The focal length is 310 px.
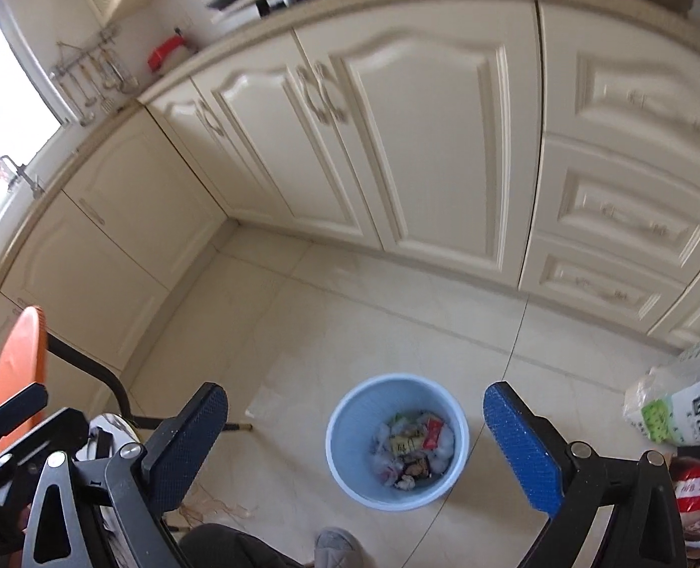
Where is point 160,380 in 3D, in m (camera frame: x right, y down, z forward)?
(-0.718, 0.357, 0.967)

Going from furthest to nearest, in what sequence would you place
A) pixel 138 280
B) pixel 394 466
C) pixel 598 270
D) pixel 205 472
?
pixel 138 280 → pixel 205 472 → pixel 394 466 → pixel 598 270

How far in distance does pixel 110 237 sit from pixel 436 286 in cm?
107.8

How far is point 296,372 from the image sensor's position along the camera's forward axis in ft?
2.78

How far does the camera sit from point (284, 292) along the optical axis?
101.5 cm

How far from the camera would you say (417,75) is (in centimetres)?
37.6

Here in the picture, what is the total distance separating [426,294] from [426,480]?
0.51m

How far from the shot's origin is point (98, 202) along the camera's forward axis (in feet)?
2.41

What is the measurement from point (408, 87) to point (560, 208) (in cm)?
32.5

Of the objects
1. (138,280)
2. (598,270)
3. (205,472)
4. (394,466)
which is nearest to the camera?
(598,270)

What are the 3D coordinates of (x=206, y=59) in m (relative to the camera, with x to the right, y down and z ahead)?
(-0.316, -0.499, 0.492)

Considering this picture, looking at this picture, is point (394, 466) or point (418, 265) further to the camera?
point (418, 265)

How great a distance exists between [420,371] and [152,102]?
3.772 feet

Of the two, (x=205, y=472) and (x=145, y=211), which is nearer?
(x=205, y=472)

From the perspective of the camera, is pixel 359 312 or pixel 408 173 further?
pixel 359 312

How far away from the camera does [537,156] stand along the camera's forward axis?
0.38 metres

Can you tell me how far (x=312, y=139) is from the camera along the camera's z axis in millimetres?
613

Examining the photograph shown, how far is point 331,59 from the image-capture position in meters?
0.41

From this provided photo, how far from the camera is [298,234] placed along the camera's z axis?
1.11m

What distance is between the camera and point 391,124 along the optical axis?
0.49 meters

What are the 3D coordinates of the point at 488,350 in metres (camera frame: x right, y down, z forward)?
(0.359, 0.170, 0.731)

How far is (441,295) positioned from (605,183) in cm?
56.7

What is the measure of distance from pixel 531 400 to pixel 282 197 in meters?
0.89
